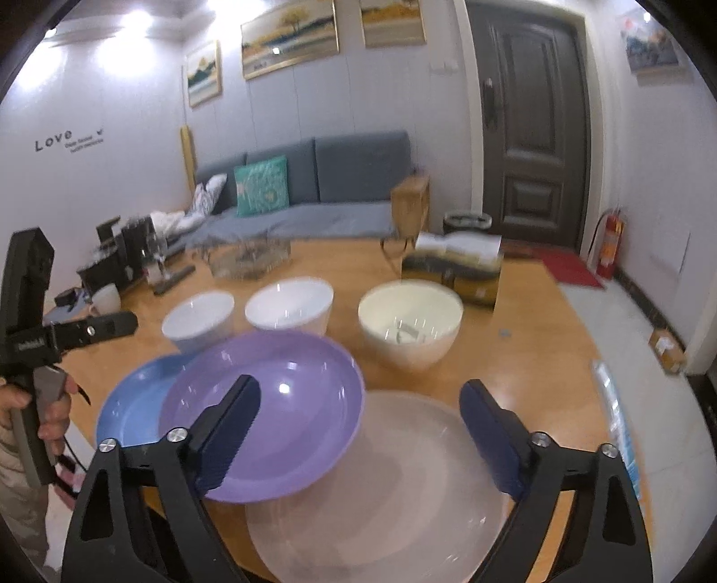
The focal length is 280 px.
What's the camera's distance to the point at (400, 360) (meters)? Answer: 0.273 m
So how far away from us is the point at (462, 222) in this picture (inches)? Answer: 55.9 in
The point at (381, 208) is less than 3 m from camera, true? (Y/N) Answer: Y
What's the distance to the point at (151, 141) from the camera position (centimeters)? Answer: 139.7 cm
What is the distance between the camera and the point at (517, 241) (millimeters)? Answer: 1783 mm
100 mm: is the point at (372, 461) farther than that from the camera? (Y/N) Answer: Y
